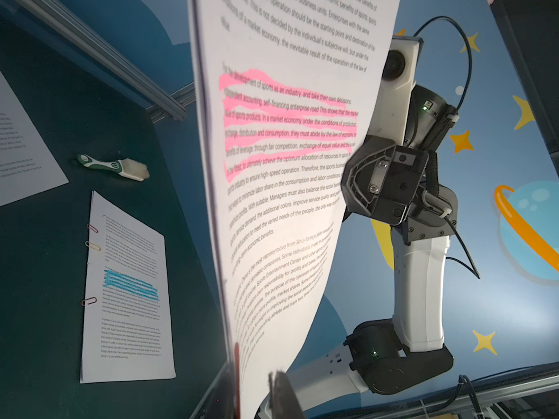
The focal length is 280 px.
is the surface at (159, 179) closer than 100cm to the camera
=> yes
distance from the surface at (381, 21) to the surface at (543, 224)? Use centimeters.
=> 84.7cm
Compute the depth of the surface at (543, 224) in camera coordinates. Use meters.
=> 0.761m
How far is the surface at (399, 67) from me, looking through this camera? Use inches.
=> 9.6in
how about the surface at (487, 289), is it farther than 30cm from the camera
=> yes
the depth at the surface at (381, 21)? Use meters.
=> 0.170m
